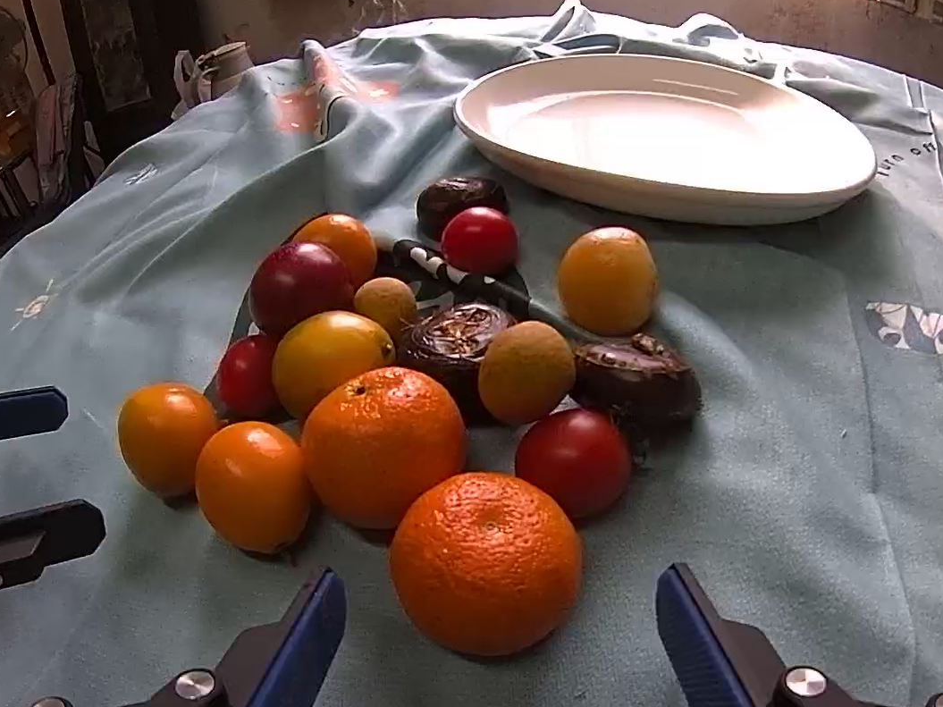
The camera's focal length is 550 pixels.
As seen in the photo, which lies farther from the camera: the large orange or the counter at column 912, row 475?
Options: the large orange | the counter
-> the counter
What's the as-the-crow-flies distance from the large orange at column 486, row 563 to the counter?
Options: 141 mm | 29 mm | 309 mm | 64 mm
-> 141 mm
Could you tell me whether the large orange would fit into a gap 70 mm wide?
Options: Yes | No
-> Yes
